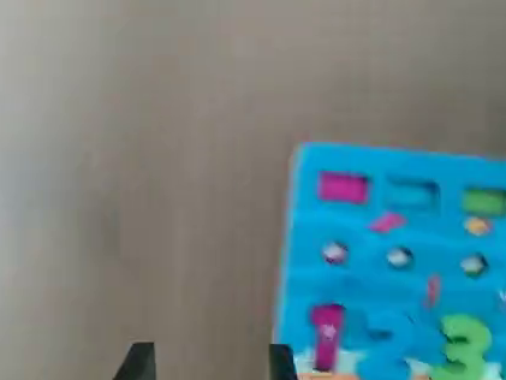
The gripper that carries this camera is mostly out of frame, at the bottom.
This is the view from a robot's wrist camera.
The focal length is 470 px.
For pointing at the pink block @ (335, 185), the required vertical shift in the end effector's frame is up.
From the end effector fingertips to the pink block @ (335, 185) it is 11.2 centimetres.
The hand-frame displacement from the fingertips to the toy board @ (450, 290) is 11.4 centimetres to the right, 0.3 centimetres up and 8.2 centimetres forward.
